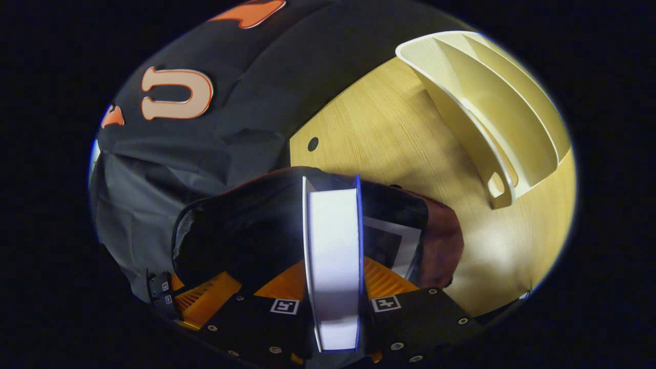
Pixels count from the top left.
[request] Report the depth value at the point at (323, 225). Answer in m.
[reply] 0.102 m
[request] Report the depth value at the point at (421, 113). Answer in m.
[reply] 0.261 m
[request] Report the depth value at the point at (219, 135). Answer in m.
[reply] 0.500 m
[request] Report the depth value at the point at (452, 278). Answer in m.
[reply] 0.162 m
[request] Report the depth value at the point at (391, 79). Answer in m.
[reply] 0.315 m
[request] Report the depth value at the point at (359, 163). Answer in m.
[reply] 0.369 m
